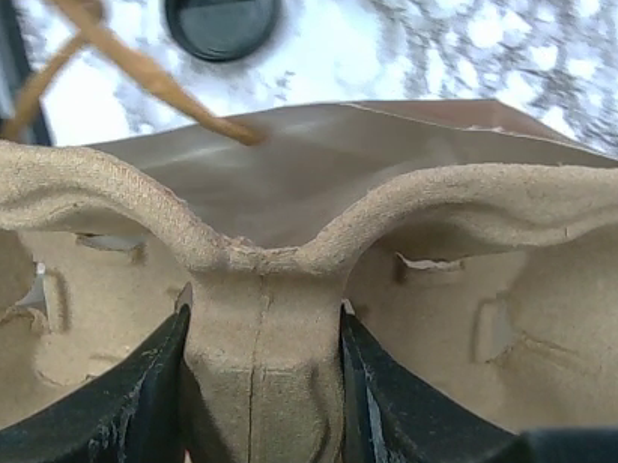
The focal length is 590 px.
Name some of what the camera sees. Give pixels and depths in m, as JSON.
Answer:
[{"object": "loose black lid", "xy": [221, 0], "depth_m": 0.469}, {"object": "brown pulp cup tray", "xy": [263, 381], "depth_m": 0.113}]

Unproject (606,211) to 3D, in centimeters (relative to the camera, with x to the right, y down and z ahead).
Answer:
(6.0, -0.4, 12.0)

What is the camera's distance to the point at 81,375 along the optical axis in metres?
0.17

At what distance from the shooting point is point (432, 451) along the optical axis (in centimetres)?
6.4

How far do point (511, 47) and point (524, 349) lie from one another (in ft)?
0.99

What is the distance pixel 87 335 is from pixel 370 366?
9.4 centimetres

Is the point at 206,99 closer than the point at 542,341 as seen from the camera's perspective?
No

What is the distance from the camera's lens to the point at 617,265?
0.14 m

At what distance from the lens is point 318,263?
113mm

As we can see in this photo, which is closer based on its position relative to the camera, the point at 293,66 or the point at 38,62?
the point at 293,66

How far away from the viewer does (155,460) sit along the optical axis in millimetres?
98

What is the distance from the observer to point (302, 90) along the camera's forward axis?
0.46 metres

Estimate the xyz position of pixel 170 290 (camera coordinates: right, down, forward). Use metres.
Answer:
(-0.036, 0.016, 0.153)

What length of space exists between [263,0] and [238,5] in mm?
21

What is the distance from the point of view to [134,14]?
0.52 metres

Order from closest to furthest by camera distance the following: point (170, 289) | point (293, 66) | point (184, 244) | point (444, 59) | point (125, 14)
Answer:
point (184, 244)
point (170, 289)
point (444, 59)
point (293, 66)
point (125, 14)

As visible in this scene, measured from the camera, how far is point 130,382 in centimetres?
9.6

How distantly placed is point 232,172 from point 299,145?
0.108ft
